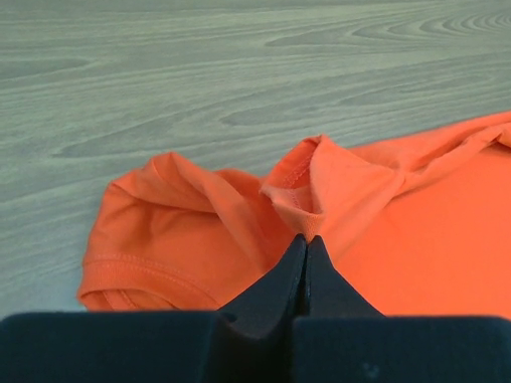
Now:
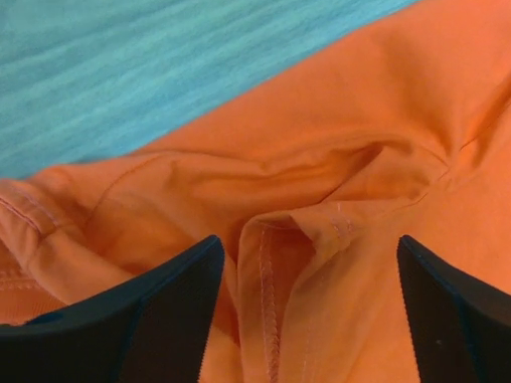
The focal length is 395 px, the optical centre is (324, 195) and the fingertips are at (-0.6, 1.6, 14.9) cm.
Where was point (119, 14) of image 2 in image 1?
[229, 135]
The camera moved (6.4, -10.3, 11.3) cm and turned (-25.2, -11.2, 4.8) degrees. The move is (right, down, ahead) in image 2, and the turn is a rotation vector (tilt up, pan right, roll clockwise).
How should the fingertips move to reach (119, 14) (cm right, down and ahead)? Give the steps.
Match in image 1: (229, 135)
Lens distortion: small
Corrected for the turn = (229, 135) rotated by (25.2, 11.2, -4.8) degrees = (286, -58)
Disparity in x = 286 - 119 = 167 px
Pixels from centre = 286 - 324 = -38 px
Depth = (focal length · move right - pixels from centre · move ahead) / disparity = (395 · 6.4 - (-38) · 11.3) / 167 = (2528 - (-429.4)) / 167 = 2957.4 / 167 = 17.7 cm
Right of the camera ≈ -9.4 cm
Down from the camera ≈ -8.2 cm
Offset = (right, down, depth) - fingertips = (-9.4, -8.2, 17.7) - (-0.6, 1.6, 14.9) = (-8.8, -9.8, 2.8) cm
If I closed now, would that point be between the fingertips? no
